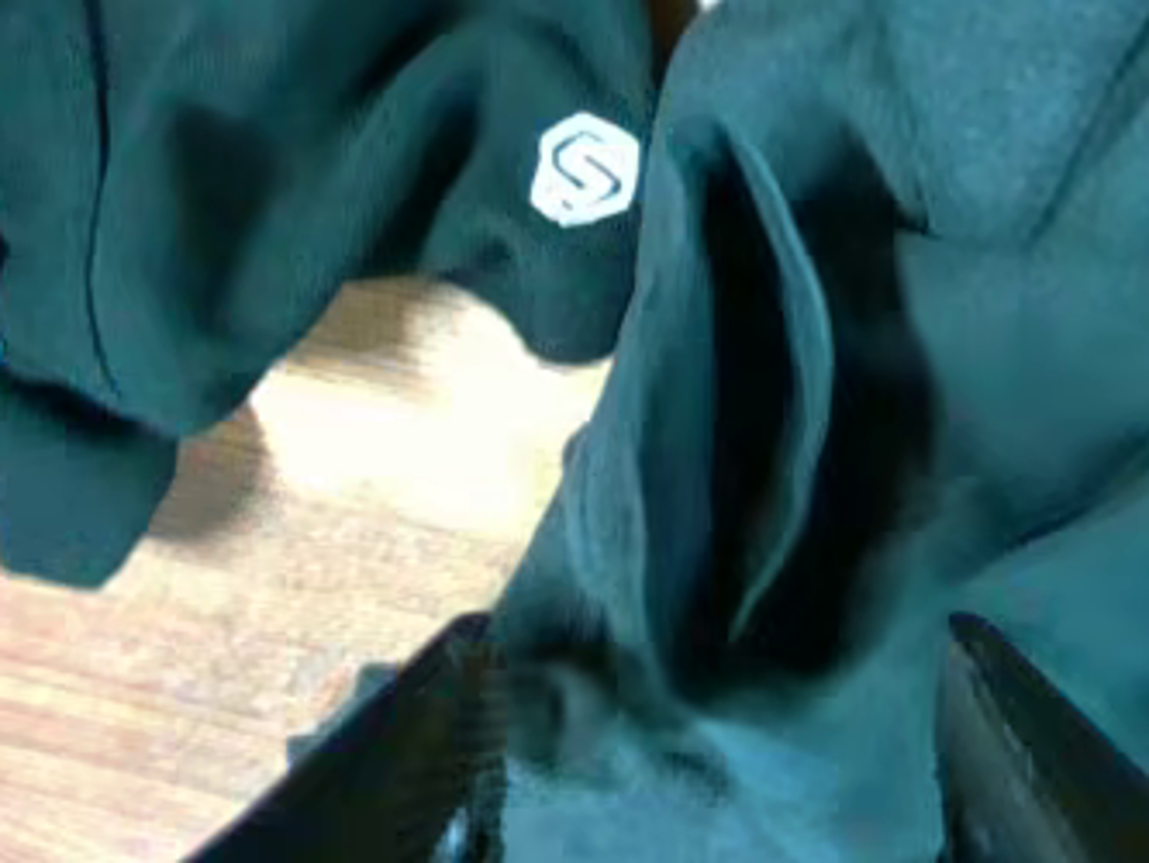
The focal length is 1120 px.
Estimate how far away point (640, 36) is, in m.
0.174
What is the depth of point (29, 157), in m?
0.178
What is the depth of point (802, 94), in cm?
15.1
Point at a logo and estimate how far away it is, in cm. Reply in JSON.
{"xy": [584, 150], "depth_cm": 17.5}
